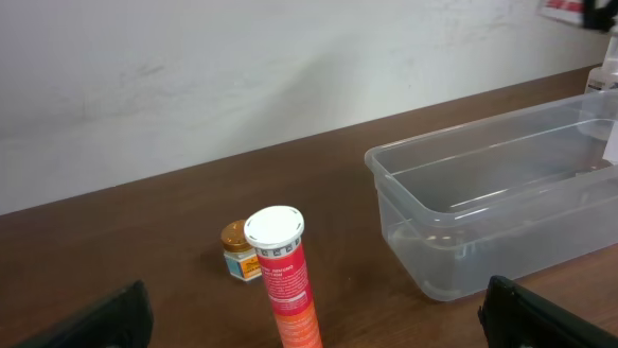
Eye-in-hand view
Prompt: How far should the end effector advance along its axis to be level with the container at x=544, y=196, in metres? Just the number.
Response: 0.145

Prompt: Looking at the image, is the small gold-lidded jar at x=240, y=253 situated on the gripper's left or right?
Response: left

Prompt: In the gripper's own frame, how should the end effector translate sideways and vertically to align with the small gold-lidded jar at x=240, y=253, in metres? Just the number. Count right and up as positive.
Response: (-0.077, -0.142)

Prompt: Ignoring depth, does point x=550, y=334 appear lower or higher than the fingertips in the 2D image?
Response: lower

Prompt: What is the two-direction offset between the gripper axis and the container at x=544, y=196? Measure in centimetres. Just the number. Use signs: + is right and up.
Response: (16.3, -5.1)

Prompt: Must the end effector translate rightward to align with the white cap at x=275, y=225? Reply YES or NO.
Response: NO

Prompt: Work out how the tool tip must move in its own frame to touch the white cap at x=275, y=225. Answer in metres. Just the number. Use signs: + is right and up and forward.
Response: (-0.023, -0.033, 0.083)

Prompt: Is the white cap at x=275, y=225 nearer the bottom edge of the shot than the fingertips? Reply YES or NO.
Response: NO

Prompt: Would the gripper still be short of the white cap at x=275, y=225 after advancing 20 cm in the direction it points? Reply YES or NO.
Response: NO

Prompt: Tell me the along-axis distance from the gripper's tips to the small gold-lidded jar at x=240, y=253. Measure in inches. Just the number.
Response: 7.6

